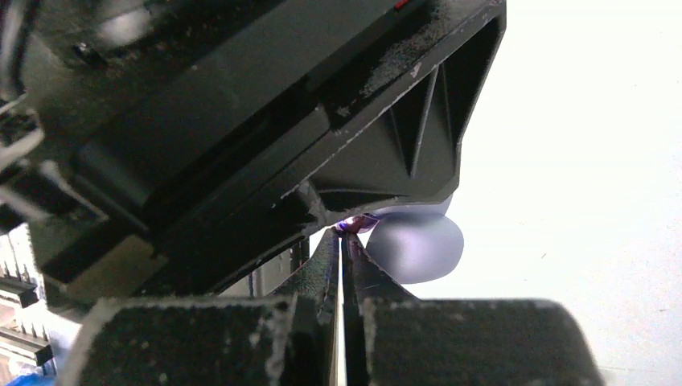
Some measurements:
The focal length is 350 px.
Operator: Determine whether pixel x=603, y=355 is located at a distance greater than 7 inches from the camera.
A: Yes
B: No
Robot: A
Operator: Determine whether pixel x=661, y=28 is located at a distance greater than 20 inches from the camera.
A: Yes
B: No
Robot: B
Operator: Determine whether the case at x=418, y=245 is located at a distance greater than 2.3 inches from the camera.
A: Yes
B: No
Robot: A
